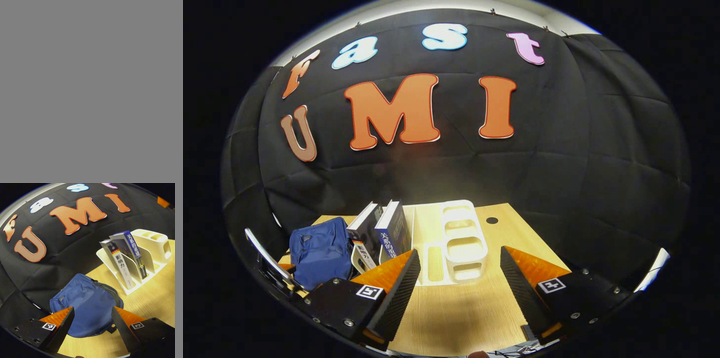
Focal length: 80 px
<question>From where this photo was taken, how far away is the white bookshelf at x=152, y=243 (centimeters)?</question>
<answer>25.3</answer>
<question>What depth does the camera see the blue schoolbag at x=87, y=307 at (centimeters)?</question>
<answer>29.3</answer>
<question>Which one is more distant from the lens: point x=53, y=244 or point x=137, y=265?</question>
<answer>point x=53, y=244</answer>
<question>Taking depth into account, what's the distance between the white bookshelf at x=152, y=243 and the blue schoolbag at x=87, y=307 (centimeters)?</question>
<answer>44.4</answer>
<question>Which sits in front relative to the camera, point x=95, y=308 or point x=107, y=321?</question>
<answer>point x=107, y=321</answer>
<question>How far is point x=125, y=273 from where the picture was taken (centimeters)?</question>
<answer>27.1</answer>
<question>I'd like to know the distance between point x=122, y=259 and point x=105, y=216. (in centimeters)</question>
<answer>50.5</answer>
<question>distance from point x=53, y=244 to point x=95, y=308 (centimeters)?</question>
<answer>56.0</answer>
